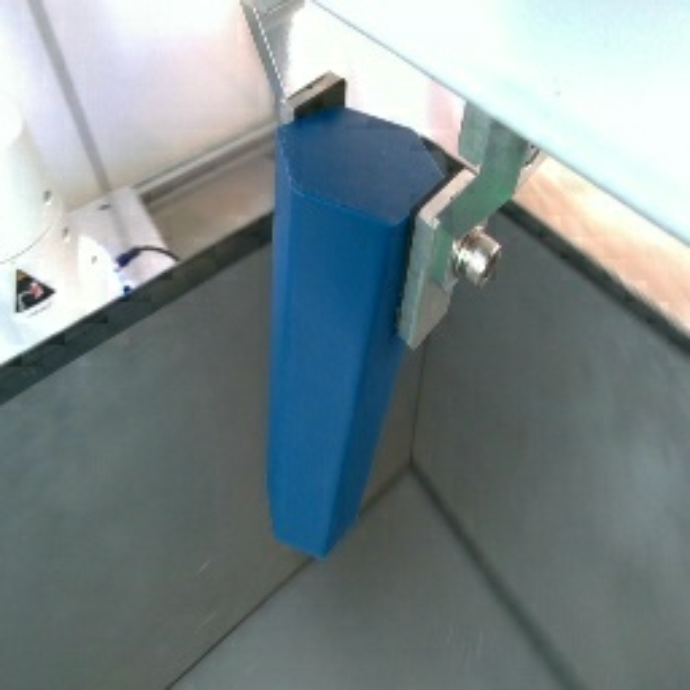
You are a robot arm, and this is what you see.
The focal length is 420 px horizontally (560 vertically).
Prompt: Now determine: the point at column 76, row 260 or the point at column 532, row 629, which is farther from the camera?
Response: In this photo, of the point at column 76, row 260 and the point at column 532, row 629, the more distant one is the point at column 76, row 260.

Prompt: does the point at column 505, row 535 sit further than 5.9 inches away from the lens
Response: Yes.

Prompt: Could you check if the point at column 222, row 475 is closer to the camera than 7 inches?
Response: No.

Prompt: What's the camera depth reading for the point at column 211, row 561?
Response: The distance between the camera and the point at column 211, row 561 comes out to 13.8 inches.

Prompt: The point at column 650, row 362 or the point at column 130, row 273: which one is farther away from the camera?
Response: In this photo, of the point at column 650, row 362 and the point at column 130, row 273, the more distant one is the point at column 130, row 273.

